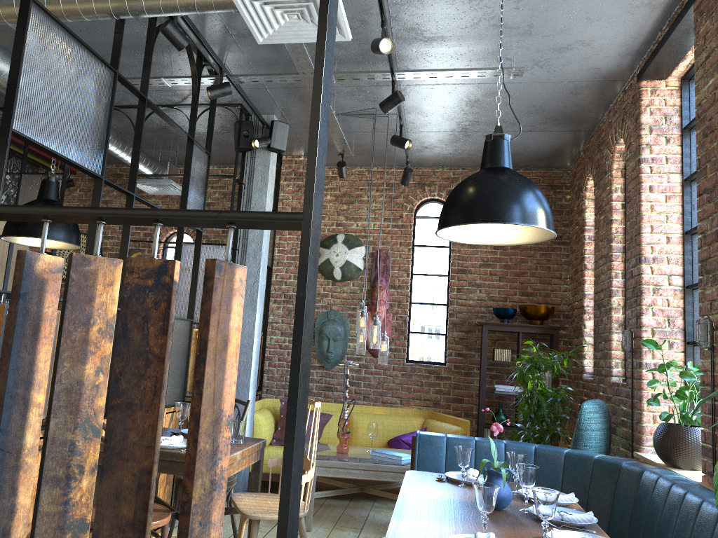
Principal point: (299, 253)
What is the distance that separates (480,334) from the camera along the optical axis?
6268 mm

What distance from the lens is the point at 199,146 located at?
4479 millimetres

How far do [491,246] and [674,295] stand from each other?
2605 mm

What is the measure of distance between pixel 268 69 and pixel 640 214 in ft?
9.05

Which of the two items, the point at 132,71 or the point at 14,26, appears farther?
the point at 132,71

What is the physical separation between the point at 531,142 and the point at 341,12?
3389mm

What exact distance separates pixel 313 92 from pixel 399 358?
5968 mm

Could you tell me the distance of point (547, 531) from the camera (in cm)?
239

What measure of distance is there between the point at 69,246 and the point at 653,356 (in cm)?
398

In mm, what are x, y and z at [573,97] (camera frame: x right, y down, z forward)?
(2067, -1185, 4687)

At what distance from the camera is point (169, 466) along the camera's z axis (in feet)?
10.1

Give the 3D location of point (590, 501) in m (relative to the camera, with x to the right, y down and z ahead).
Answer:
(1.57, 1.35, 3.35)

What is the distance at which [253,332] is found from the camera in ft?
17.2

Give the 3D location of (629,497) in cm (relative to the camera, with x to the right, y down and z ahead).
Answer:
(167, 124, 314)

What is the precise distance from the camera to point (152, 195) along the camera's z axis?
735 centimetres

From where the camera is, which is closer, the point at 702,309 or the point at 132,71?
the point at 702,309

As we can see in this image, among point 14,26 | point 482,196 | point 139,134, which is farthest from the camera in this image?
point 14,26

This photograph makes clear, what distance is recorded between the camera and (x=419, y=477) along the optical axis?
10.7 feet

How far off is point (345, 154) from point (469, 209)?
348 centimetres

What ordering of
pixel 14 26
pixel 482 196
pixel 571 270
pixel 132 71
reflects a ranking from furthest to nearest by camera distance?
pixel 571 270, pixel 132 71, pixel 14 26, pixel 482 196

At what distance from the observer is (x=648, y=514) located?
291 centimetres

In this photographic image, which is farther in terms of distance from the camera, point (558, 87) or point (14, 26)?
point (558, 87)

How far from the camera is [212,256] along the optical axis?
203 inches
